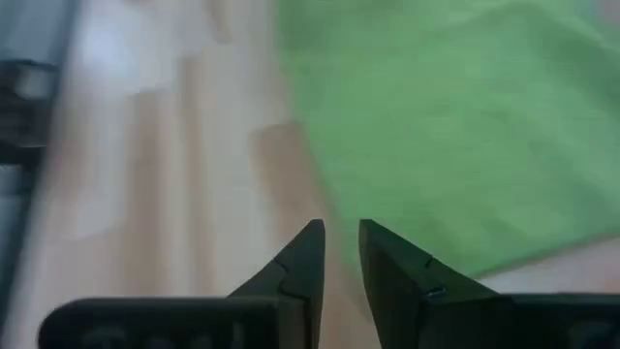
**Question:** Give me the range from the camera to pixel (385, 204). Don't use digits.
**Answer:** Sixteen centimetres

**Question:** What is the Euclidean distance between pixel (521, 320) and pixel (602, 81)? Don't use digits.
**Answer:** Twenty-one centimetres

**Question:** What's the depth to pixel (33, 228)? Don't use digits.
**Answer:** Nineteen centimetres

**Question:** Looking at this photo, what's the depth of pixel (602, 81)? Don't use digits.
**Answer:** Eighteen centimetres

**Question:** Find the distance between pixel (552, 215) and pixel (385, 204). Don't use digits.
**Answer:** Eight centimetres

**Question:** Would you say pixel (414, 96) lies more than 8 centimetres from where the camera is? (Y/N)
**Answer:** Y

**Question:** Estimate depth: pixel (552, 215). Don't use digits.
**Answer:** Fifteen centimetres

